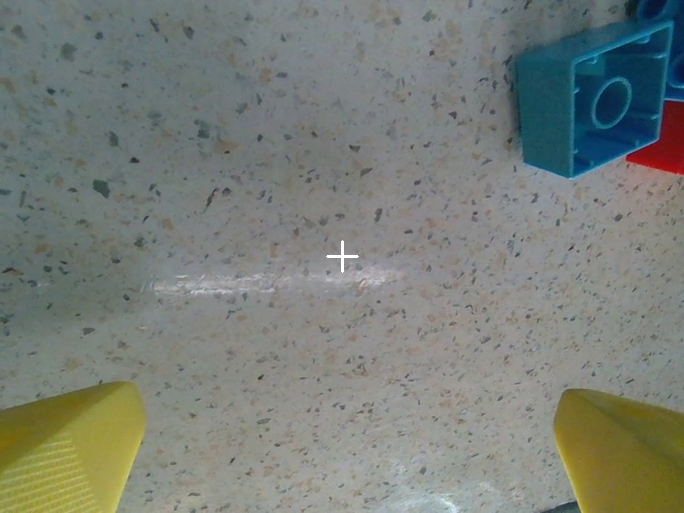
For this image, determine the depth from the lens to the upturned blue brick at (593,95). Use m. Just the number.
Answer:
0.107
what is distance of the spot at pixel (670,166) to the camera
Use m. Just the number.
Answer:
0.136
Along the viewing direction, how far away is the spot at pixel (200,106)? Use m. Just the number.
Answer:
0.097
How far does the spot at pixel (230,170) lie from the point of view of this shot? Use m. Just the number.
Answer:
0.105
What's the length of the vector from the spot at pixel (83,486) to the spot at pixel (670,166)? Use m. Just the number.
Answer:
0.182
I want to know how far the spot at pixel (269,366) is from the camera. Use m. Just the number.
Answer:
0.136
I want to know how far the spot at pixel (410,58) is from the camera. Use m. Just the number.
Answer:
0.108
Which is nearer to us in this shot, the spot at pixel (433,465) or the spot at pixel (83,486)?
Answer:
spot at pixel (83,486)
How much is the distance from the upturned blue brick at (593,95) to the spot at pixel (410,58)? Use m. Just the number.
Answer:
0.048
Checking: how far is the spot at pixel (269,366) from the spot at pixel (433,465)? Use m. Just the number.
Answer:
0.106
